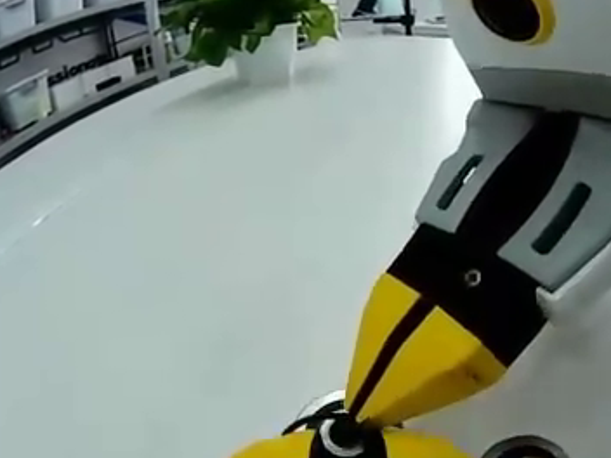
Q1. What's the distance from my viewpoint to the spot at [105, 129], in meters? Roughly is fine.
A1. Estimated at 0.70 meters.

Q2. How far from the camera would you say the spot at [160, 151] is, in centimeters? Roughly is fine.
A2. Roughly 47 centimeters from the viewpoint.

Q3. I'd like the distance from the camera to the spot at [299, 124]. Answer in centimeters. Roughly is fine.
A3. Estimated at 48 centimeters.

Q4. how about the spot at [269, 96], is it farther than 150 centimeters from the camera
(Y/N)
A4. N

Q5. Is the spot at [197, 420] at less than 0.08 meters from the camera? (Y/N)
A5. N

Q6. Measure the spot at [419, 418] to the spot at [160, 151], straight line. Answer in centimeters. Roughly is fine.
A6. Around 46 centimeters.

